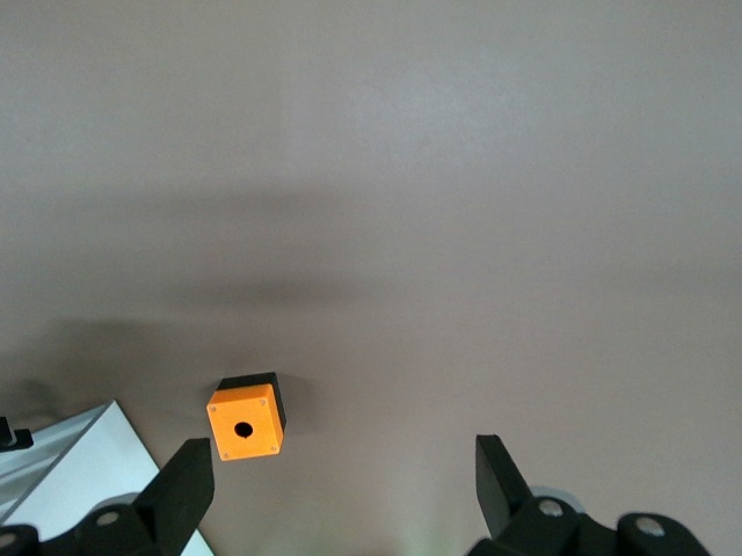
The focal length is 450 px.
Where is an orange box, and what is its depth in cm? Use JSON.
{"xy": [246, 408], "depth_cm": 52.1}
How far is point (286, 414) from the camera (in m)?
0.593
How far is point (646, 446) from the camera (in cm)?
62.8
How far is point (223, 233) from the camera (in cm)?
52.3
